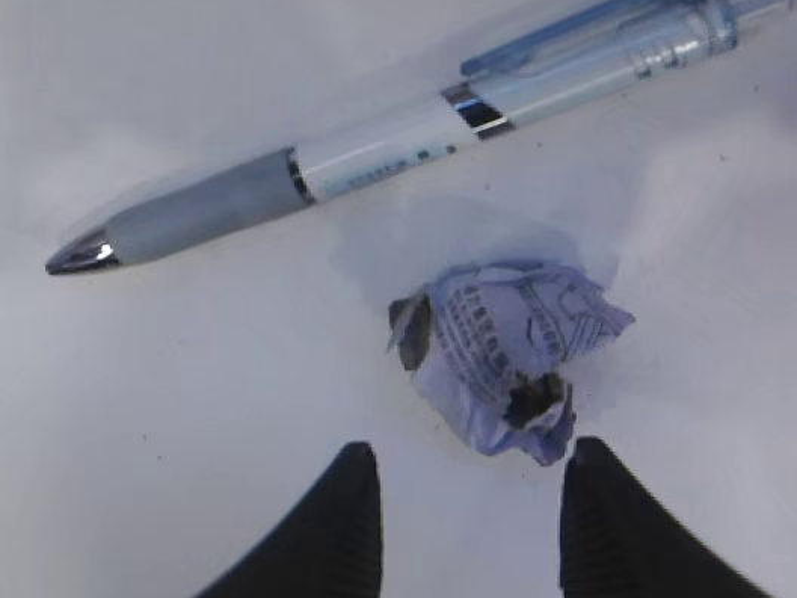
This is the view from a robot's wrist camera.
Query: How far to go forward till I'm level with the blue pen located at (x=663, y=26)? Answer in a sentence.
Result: Ignoring sideways offset, the blue pen located at (x=663, y=26) is ahead of the fingertips along the approach axis by 4.1 centimetres.
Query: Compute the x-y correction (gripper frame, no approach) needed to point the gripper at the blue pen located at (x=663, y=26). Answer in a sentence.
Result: It's 3.6 centimetres right and 6.4 centimetres up in the gripper's frame.
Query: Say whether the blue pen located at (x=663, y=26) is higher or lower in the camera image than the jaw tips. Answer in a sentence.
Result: In the camera image, the blue pen located at (x=663, y=26) appears higher than the jaw tips.
